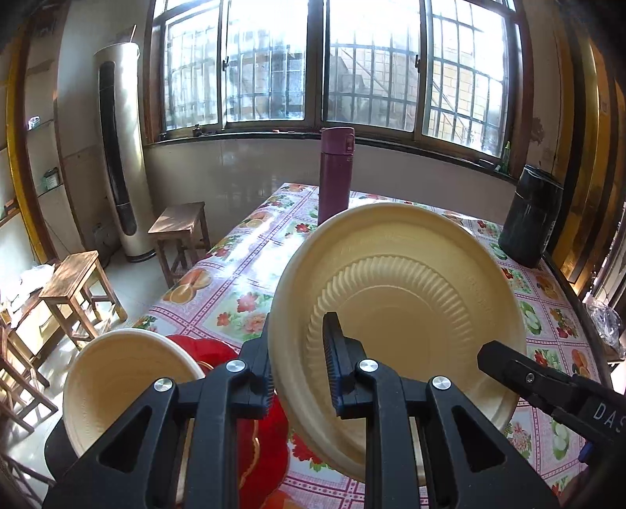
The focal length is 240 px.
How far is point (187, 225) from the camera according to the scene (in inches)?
43.81

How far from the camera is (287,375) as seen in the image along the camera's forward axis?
0.244 feet

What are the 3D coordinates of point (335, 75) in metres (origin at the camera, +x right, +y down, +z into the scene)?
(0.152, -1.092, 1.188)

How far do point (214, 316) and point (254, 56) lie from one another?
1619 mm

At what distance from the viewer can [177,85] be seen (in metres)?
1.329

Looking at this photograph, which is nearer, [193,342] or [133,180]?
[193,342]

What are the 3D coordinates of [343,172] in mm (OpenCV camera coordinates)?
(58, -153, 433)

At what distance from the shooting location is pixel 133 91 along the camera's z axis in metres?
1.023

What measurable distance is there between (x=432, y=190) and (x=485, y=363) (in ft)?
4.257

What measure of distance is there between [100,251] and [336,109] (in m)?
2.075

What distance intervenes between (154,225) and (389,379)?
4.547 ft

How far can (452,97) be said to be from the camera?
1.084 metres

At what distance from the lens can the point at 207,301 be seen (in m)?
0.322

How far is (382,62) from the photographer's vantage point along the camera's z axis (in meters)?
1.091

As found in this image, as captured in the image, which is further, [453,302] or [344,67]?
[344,67]

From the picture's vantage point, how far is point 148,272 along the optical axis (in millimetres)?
1480

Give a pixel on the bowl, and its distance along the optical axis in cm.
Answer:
[116,384], 12.5 cm

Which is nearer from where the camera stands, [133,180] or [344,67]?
[344,67]
